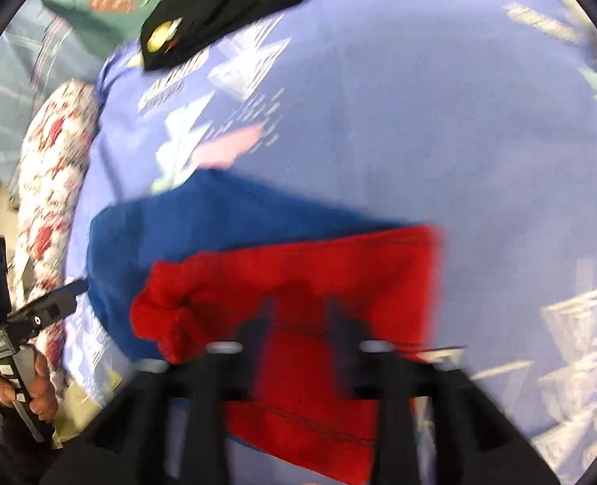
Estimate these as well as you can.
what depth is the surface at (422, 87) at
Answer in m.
Looks like 0.145 metres.
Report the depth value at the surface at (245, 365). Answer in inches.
Roughly 2.9 inches.
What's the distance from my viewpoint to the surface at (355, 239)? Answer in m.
Roughly 0.140 metres.
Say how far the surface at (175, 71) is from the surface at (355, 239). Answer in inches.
14.6 inches or so.
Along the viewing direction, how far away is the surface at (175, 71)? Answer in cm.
About 27.5 centimetres from the camera.
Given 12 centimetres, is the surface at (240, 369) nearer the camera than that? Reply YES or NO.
YES
